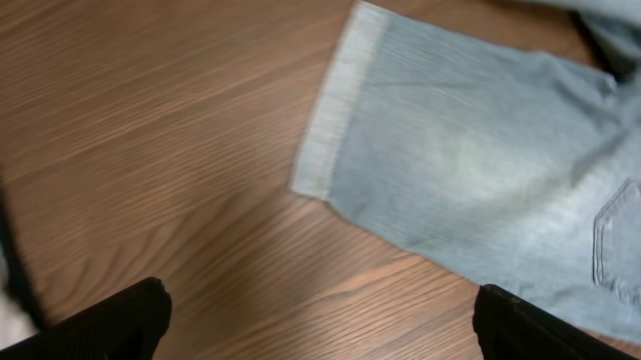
Depth estimate for the back pocket located at column 617, row 221, please. Answer: Approx. 0.345m
Is the gripper to the left of the back pocket located at column 617, row 221 in the image? Yes or no? Answer: Yes
